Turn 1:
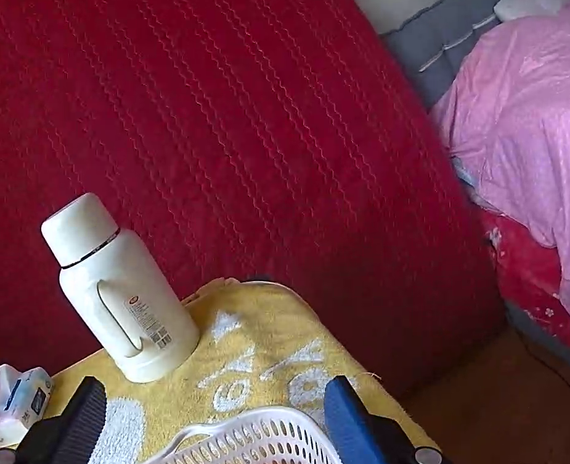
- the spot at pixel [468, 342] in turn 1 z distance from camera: 110.4 cm.
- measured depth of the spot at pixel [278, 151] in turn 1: 99.2 cm.
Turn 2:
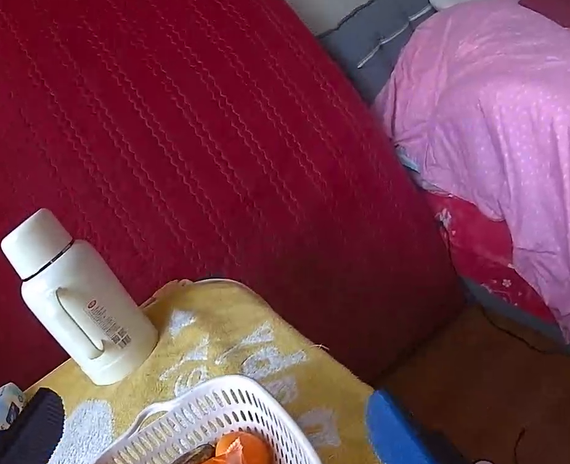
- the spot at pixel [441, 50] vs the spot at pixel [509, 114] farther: The spot at pixel [441, 50].
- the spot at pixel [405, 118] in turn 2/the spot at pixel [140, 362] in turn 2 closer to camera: The spot at pixel [140, 362] in turn 2.
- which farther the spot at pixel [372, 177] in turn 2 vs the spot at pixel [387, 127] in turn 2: The spot at pixel [387, 127] in turn 2.
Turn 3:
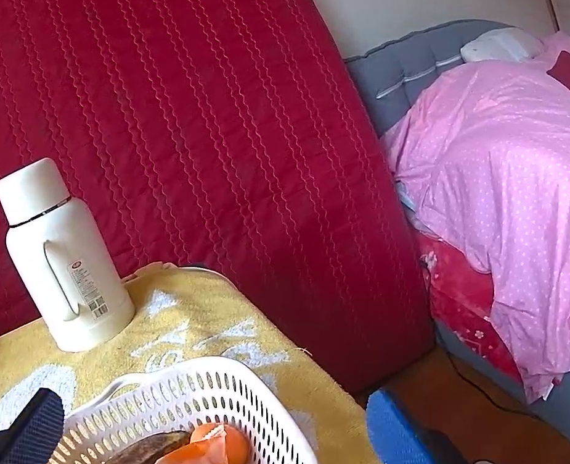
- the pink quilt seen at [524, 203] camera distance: 80.3 cm.
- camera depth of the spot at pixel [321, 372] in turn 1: 35.4 cm.
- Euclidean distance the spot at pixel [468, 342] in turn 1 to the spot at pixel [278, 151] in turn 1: 83.7 cm.
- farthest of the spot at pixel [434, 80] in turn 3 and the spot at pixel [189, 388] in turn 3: The spot at pixel [434, 80] in turn 3.
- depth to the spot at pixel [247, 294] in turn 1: 54.7 cm.
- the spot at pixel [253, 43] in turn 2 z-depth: 105.0 cm.
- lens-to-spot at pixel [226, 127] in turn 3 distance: 101.0 cm.
